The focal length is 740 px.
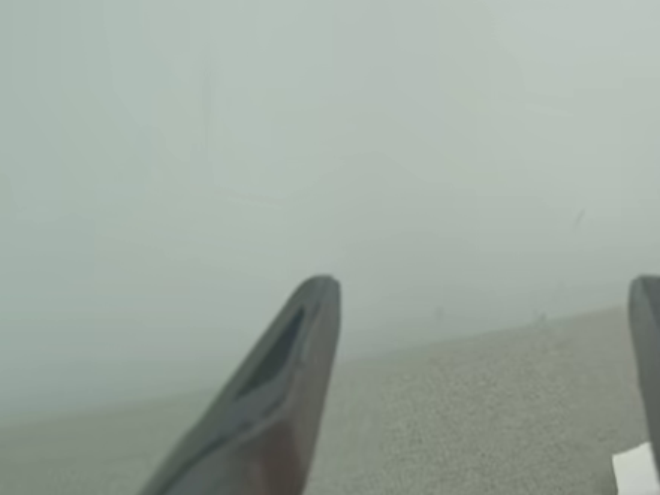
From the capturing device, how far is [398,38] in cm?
48.0

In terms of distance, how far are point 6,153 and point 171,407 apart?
0.193 meters

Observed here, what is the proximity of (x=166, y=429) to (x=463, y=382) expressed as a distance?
0.148 metres

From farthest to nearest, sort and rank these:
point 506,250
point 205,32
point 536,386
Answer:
1. point 506,250
2. point 205,32
3. point 536,386

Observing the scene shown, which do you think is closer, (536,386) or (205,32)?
(536,386)

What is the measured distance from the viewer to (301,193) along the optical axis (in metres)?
0.514

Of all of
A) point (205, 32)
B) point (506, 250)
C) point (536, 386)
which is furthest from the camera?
point (506, 250)

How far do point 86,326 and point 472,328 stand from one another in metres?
0.278

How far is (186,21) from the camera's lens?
0.460 metres

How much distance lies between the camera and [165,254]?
51.8cm

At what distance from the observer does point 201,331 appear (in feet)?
1.784

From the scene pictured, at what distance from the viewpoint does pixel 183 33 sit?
463 millimetres

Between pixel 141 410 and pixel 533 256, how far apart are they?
30.9 cm

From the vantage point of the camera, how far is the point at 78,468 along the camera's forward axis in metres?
0.359

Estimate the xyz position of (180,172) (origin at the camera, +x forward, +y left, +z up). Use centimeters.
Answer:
(49.7, 9.4, 4.9)

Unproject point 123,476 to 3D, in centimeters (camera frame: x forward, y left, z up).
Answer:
(34.6, 8.8, -10.0)

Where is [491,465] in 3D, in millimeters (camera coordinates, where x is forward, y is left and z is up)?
(308, -69, -93)

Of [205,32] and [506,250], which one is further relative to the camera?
[506,250]

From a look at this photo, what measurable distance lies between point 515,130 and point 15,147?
0.323 meters

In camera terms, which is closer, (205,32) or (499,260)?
(205,32)

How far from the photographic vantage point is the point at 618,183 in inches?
21.60

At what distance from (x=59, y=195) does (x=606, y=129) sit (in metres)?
0.380

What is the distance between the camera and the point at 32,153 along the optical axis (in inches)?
18.95
